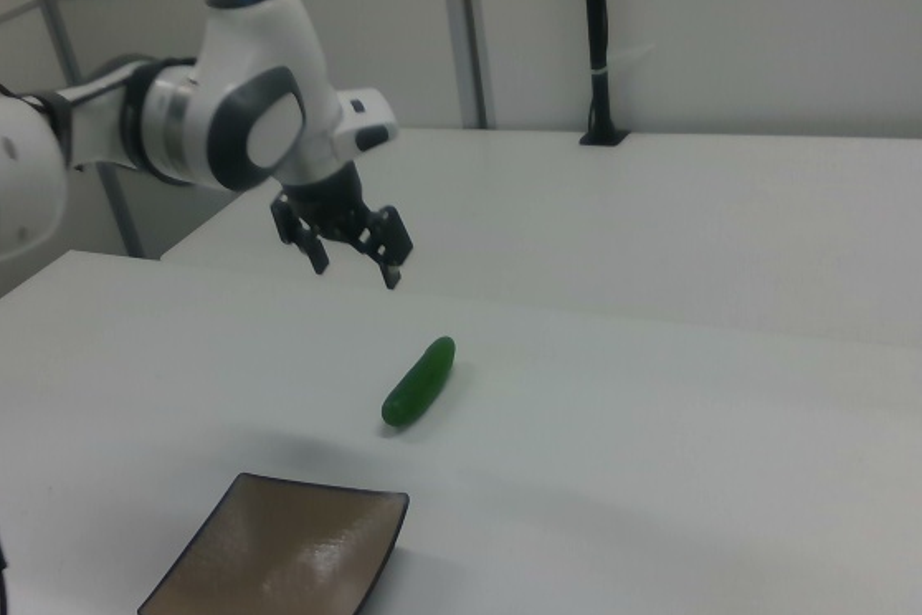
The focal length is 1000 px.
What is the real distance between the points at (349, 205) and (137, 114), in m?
0.231
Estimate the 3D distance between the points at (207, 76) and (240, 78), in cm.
2.8
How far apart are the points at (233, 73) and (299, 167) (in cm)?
13.3
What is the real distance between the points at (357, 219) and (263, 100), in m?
0.208
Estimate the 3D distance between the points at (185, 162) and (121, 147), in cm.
7.2
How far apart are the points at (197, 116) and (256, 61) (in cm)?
6.9
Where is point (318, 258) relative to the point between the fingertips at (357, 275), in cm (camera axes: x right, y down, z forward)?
-4.4, -1.8, 0.5
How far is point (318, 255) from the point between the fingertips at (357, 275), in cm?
4.9
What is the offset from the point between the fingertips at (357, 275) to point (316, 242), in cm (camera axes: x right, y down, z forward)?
-4.5, -3.6, -0.3
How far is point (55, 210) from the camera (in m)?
0.668
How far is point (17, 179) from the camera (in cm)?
63.2
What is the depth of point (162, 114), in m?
0.823
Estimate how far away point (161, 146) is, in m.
0.832
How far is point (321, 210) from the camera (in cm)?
97.3
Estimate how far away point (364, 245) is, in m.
1.019
